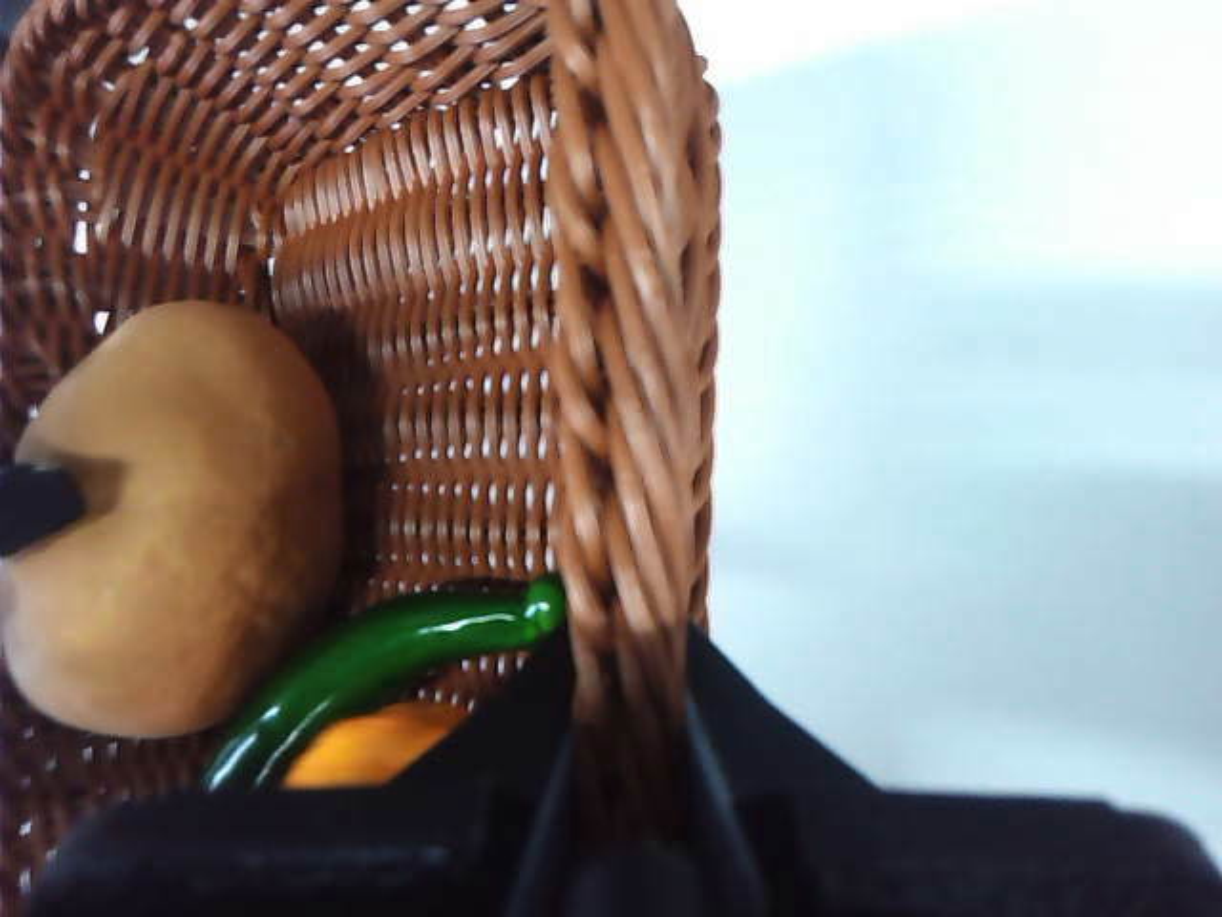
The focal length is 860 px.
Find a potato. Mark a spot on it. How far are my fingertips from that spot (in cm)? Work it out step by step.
Where the fingertips would meet: pixel (633, 662), depth: about 12.3 cm
Potato: pixel (172, 516), depth: about 17.5 cm
Ahead = object depth - fingertip depth = 17.5 - 12.3 = 5.2 cm
Right of the fingertips: about -9.3 cm
Down from the fingertips: about -1.7 cm
Distance = sqrt(ahead^2 + right^2 + down^2) = sqrt(5.2^2 + (-9.3)^2 + (-1.7)^2) = 10.8 cm
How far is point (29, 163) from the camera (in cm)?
21.5
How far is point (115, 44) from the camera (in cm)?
20.7
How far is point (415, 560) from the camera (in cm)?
20.8
